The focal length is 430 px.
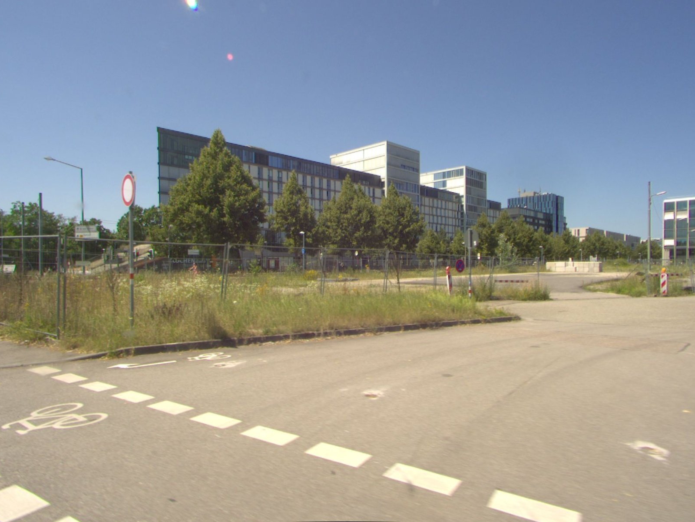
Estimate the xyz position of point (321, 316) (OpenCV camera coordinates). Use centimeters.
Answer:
(-63, 127, 1009)

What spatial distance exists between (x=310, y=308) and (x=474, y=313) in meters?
5.46

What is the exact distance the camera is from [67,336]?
25.4ft

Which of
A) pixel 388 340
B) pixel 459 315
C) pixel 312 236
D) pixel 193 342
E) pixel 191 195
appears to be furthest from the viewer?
pixel 312 236

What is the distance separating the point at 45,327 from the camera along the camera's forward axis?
324 inches

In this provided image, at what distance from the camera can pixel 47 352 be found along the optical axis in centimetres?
719

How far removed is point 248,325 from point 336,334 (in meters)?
2.04

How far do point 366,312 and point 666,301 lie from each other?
16.6 meters

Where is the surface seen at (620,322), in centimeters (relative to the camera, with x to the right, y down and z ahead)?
(794, 171, 1245)

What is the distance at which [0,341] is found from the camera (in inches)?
308

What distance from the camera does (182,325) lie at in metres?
8.45

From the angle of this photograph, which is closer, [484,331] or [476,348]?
[476,348]

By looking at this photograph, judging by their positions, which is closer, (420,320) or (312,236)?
(420,320)

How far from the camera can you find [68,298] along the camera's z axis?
917cm

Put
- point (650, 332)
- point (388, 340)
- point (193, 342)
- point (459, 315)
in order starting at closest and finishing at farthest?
point (193, 342) < point (388, 340) < point (650, 332) < point (459, 315)

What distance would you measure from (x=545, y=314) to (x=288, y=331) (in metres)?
9.66

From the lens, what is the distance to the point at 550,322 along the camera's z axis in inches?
493

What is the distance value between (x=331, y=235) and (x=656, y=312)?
43233mm

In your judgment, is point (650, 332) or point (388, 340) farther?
point (650, 332)

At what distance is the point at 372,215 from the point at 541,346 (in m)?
49.1

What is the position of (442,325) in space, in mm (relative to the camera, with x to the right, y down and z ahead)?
(2607, 1705, 11726)

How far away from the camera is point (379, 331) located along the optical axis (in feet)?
34.4

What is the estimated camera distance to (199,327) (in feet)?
28.0
